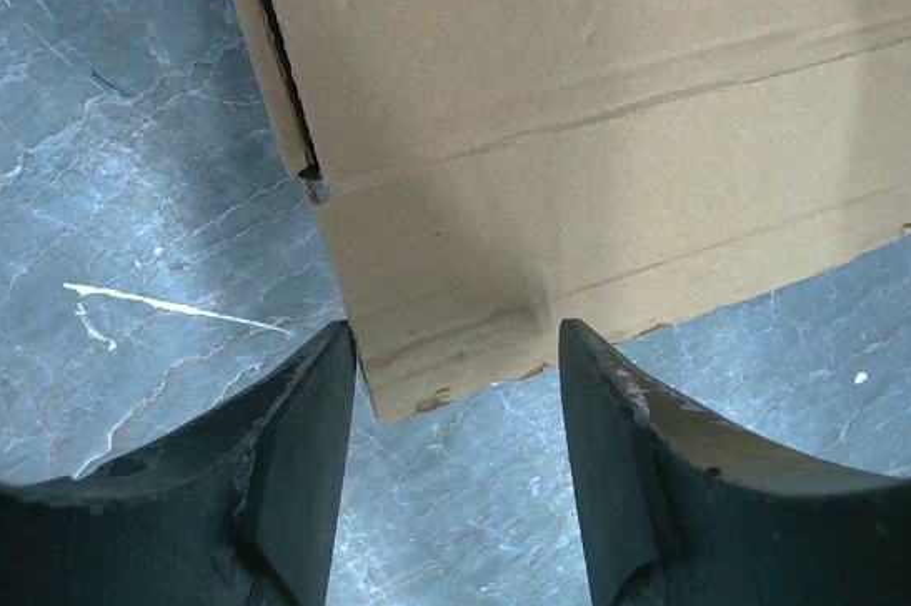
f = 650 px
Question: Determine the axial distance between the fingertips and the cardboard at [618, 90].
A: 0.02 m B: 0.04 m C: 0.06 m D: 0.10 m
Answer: B

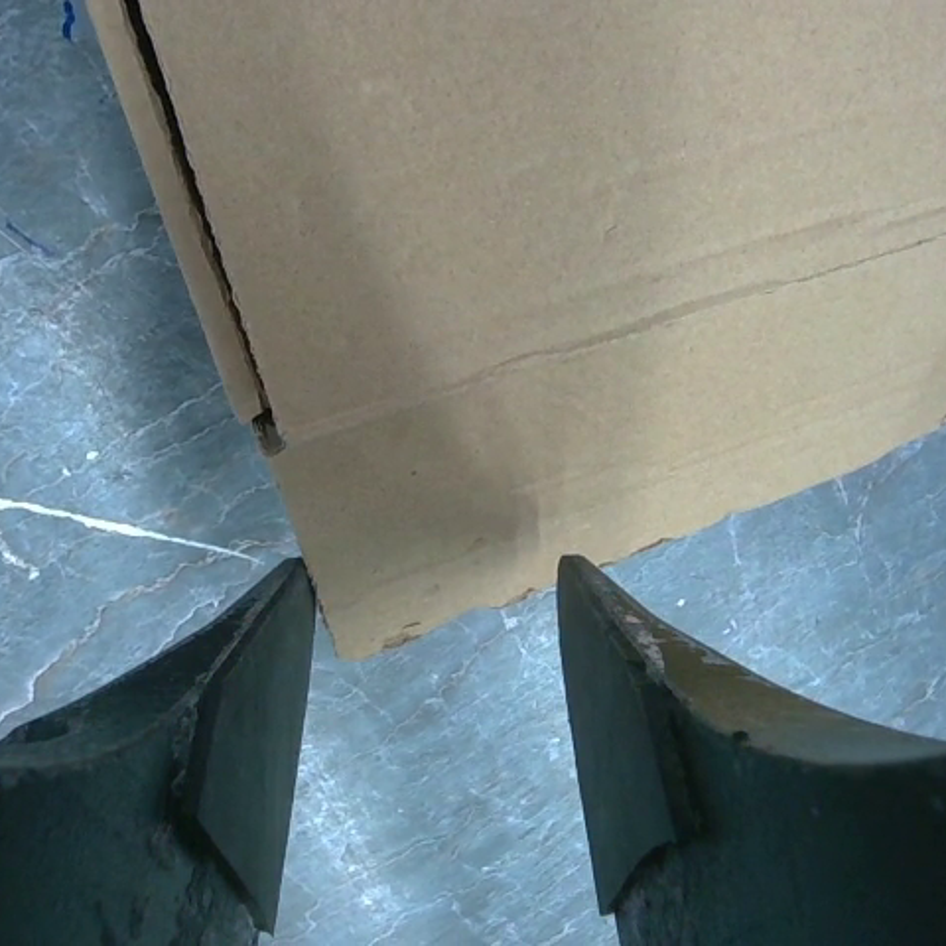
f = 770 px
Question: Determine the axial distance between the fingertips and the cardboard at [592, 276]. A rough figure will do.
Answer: 0.02 m.

